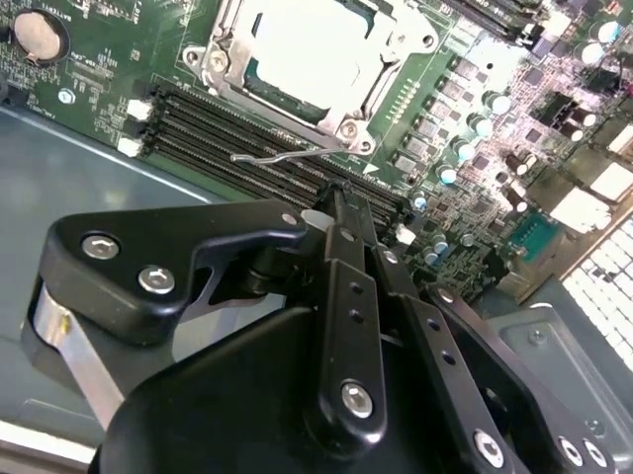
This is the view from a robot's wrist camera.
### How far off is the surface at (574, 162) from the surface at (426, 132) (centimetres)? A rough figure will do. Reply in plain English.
8 cm or so.

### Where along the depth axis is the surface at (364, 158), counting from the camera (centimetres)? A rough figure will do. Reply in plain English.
Around 21 cm.

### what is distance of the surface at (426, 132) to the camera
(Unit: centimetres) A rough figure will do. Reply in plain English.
Maybe 19 cm.

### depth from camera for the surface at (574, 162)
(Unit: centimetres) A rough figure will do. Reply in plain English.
I'd say 20 cm.

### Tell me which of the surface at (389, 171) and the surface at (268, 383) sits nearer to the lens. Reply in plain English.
The surface at (268, 383) is closer.

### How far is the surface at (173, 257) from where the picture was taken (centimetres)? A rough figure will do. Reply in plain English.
Looks like 8 cm.

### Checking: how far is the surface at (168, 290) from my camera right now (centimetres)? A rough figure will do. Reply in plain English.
7 cm.

